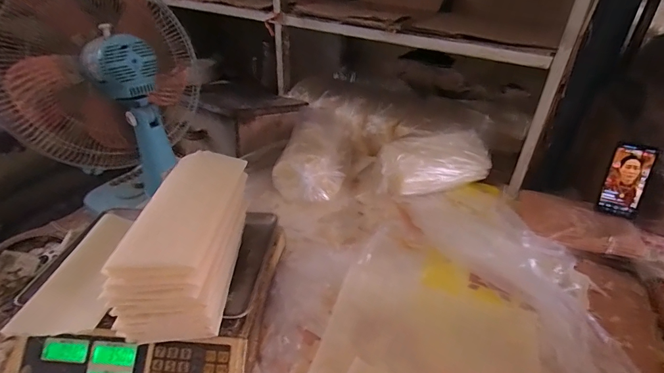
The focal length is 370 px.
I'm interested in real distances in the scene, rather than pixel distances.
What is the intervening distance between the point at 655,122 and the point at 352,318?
757mm

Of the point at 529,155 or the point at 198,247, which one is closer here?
the point at 198,247

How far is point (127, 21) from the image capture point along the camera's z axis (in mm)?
867

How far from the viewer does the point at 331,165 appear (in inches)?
34.19

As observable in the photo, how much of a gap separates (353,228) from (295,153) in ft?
0.715

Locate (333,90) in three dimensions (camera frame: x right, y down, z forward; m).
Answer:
(0.005, -0.299, 1.152)

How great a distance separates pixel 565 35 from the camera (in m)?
0.711

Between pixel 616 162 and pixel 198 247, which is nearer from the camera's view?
pixel 198 247

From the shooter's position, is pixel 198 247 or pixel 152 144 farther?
pixel 152 144

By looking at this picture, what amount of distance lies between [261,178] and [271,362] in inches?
20.63

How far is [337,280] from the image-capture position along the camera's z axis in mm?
675

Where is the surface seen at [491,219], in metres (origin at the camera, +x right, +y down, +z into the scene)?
(0.336, 0.070, 0.783)

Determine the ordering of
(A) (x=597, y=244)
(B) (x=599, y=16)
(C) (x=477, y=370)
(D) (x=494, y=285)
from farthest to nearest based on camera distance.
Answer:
(B) (x=599, y=16) → (A) (x=597, y=244) → (D) (x=494, y=285) → (C) (x=477, y=370)

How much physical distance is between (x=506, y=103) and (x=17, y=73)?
132.9cm

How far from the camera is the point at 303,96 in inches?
45.60

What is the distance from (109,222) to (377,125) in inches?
27.43

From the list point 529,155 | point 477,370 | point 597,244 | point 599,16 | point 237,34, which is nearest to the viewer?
point 477,370

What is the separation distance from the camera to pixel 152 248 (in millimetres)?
444

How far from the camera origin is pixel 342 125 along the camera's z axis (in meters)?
1.042

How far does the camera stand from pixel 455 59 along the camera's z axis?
121.3cm

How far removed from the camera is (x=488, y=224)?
76.9 cm

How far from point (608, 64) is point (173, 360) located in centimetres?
138.3

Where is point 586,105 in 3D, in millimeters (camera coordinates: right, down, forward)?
(809, -258, 1181)
